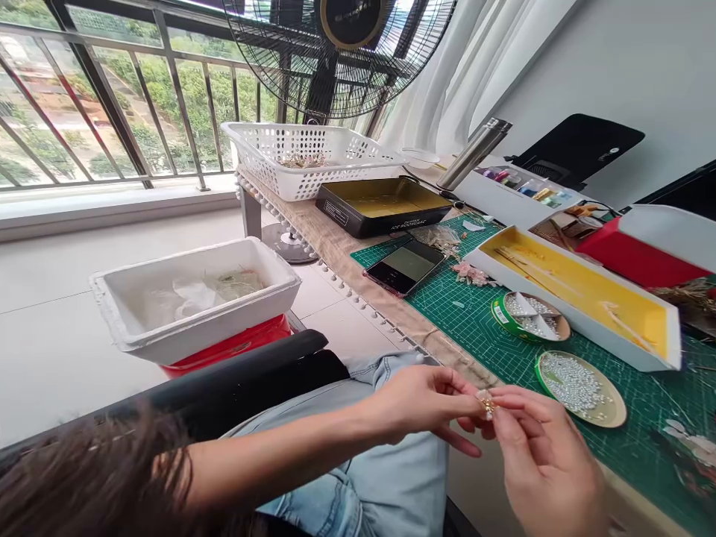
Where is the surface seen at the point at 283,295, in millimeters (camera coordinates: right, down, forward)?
(-160, 76, 488)

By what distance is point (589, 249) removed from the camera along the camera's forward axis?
642 millimetres

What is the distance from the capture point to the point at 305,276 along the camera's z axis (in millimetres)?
1027

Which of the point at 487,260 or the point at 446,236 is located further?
the point at 446,236

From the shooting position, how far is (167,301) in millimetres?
382

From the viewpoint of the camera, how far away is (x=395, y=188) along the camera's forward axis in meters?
0.585

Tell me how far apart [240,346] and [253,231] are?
1.352ft

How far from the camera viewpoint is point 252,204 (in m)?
0.623

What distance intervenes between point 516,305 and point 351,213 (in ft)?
1.087

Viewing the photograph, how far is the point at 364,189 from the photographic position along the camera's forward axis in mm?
603

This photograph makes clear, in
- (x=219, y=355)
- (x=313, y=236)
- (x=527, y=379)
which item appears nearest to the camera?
(x=527, y=379)

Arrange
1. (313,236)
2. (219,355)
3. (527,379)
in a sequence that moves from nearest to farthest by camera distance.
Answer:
1. (527,379)
2. (313,236)
3. (219,355)

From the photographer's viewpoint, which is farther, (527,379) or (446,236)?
(446,236)

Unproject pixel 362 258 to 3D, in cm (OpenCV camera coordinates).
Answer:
(0.5, -2.2, 39.6)

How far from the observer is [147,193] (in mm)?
1182

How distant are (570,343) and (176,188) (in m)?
1.790

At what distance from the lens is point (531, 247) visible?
58.4 centimetres

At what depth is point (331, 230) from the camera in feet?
1.409

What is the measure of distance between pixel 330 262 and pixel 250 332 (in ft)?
0.977

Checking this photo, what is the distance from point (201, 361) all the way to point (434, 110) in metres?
2.175

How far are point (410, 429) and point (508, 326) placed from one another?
0.262 m

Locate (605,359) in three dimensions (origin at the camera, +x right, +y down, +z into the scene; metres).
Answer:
(0.364, 0.180, 0.398)
